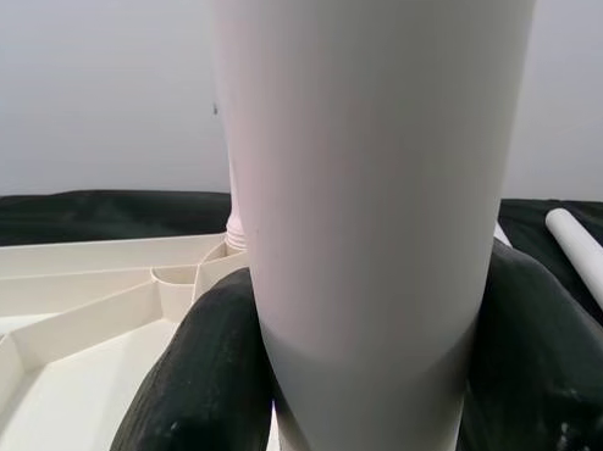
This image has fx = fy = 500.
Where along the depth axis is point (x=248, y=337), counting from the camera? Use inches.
2.7 inches
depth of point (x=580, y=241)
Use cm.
46.6 centimeters
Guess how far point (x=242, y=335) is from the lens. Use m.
0.067 meters
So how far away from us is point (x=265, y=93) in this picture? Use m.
0.055 meters
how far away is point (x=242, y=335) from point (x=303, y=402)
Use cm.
1.5 centimeters
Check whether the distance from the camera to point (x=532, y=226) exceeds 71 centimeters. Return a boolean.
False
